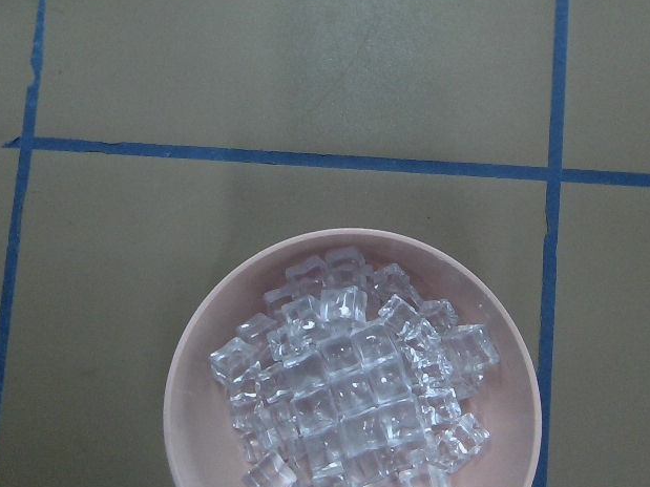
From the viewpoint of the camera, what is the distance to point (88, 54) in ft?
1.248

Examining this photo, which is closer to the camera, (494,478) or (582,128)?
(494,478)

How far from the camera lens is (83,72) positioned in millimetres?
380

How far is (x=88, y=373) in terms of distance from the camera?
36.7 centimetres

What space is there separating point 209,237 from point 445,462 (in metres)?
0.225

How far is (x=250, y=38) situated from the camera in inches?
14.77

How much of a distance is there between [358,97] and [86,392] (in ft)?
0.995

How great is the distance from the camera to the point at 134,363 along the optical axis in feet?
1.198

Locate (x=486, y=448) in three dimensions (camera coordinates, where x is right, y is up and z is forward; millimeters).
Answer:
(99, -126, 297)

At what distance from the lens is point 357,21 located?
1.220 feet

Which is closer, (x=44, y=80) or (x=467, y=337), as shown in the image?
(x=467, y=337)

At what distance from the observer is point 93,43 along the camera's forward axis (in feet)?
1.249

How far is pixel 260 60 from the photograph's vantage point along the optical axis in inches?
14.72

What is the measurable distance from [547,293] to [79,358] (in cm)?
35.2

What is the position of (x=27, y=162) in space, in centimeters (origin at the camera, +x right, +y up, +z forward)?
(-23.2, 6.4, 37.8)

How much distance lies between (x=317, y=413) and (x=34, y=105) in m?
0.320

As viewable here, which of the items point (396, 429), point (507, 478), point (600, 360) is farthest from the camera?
point (600, 360)

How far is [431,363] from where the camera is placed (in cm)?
30.1

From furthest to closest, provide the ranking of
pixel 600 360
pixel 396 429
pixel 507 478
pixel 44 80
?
pixel 44 80 > pixel 600 360 > pixel 396 429 > pixel 507 478

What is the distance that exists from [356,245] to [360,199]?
8.3cm

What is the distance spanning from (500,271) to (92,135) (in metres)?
0.327

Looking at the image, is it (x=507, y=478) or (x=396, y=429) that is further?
(x=396, y=429)

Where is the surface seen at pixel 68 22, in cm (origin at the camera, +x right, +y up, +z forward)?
(-20.3, 17.5, 38.3)
